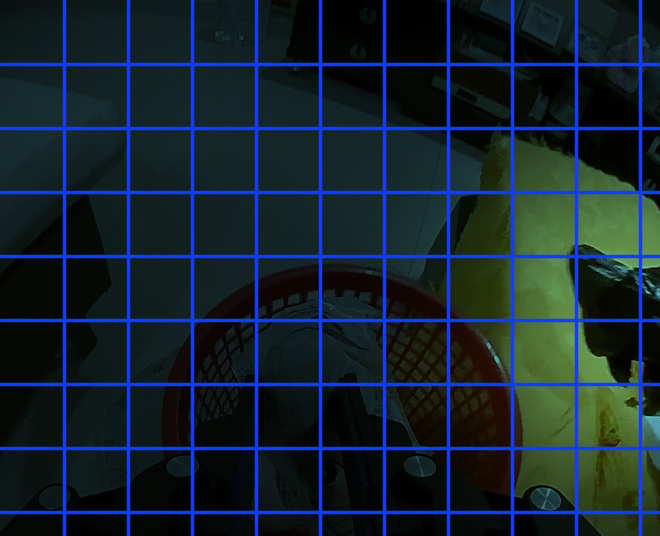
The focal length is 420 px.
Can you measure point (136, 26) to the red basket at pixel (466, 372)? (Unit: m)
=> 2.058m.
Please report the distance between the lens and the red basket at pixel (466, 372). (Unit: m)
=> 0.268m.
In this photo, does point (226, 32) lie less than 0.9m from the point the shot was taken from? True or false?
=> False.
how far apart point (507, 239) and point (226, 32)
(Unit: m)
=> 1.620m.
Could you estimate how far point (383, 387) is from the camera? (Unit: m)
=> 0.127m.
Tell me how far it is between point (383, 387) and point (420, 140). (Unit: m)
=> 1.270m.
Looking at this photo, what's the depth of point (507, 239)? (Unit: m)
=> 0.385m.
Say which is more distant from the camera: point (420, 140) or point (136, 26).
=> Point (136, 26).
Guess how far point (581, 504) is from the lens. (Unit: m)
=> 0.215m.
